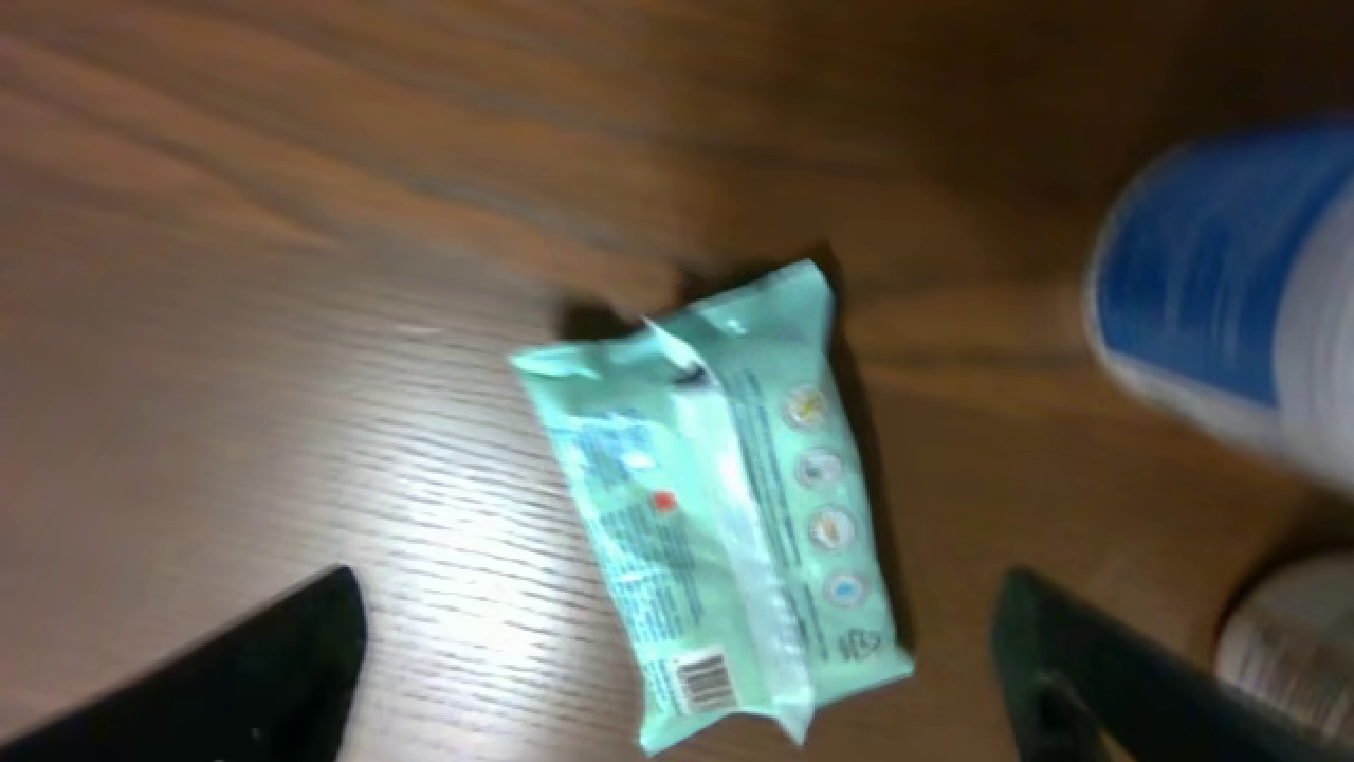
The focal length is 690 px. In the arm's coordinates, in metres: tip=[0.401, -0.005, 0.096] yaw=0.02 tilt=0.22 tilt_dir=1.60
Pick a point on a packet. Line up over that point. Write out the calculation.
Packet: pixel (688, 409)
Spot straight below the gripper: (673, 453)
Error right in the picture ≈ 0.004 m
Error up in the picture ≈ 0.011 m
Picture right, in the arm's axes = (cos(yaw), sin(yaw)) = (cos(0.02), sin(0.02)) = (1.000, 0.020)
Picture up, in the arm's axes = (-sin(yaw), cos(yaw)) = (-0.020, 1.000)
Move = error right × picture right + error up × picture up = 0.004 × (1.000, 0.020) + 0.011 × (-0.020, 1.000) = (0.004, 0.011) m
Target = tip + move = (0.401, -0.005) + (0.004, 0.011) = (0.405, 0.006) m
Length of the move = √(0.004² + 0.011²) = 0.012 m
Already lined up (within 0.02 m)? 0.012 < 0.02, so yes
